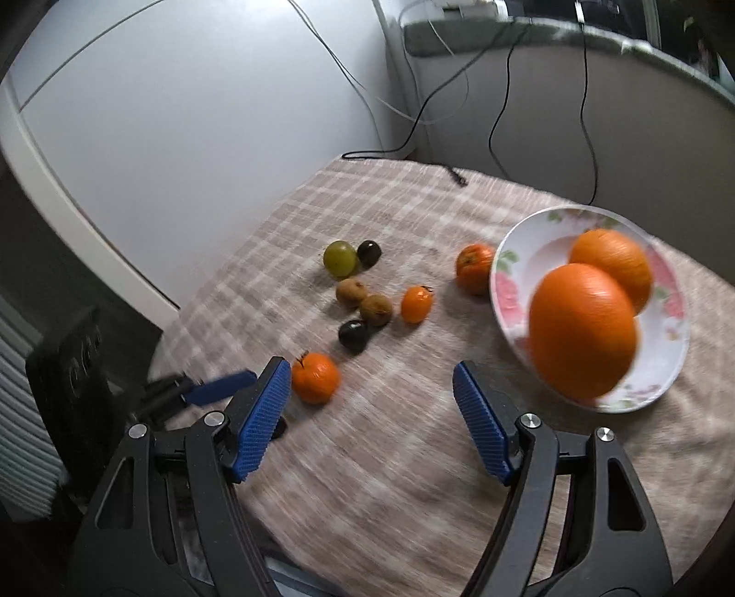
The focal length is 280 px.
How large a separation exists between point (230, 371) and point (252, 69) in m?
0.403

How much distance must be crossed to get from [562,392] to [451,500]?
0.094 meters

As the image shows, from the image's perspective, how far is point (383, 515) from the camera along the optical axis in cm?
14.0

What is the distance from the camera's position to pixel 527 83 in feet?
1.121

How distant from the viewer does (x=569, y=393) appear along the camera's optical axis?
0.114 metres

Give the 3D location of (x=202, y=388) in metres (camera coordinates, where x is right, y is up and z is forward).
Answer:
(-0.123, -0.073, 0.173)

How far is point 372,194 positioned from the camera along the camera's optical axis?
34.6 centimetres

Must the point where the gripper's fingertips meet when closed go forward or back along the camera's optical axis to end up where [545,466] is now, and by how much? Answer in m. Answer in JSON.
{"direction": "back", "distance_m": 0.077}

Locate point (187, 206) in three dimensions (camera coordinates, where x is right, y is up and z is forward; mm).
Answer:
(-247, 113, 315)

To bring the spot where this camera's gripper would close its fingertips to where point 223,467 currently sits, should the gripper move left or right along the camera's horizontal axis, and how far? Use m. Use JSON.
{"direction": "left", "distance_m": 0.039}

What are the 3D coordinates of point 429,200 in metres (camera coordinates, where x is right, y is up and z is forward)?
(0.070, 0.103, 0.310)

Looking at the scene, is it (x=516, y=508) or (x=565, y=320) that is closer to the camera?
(x=516, y=508)

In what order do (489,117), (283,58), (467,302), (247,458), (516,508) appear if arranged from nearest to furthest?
(516,508) → (247,458) → (467,302) → (283,58) → (489,117)

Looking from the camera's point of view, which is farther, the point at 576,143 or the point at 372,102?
the point at 372,102

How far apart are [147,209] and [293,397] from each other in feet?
0.986

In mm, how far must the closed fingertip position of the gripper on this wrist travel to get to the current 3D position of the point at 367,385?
81

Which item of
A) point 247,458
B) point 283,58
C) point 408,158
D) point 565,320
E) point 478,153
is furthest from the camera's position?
point 408,158

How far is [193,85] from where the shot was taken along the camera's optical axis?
0.242 m

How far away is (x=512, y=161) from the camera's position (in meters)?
0.500

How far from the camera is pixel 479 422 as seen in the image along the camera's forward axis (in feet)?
0.272

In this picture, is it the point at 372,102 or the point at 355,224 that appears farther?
the point at 372,102

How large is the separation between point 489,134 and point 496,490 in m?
0.596

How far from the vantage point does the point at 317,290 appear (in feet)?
0.910

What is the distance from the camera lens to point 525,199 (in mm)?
270

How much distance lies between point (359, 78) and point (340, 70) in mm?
50

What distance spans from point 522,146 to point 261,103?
1.600 feet

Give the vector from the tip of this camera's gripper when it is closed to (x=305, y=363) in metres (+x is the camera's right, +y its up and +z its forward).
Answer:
(-0.047, -0.016, 0.068)
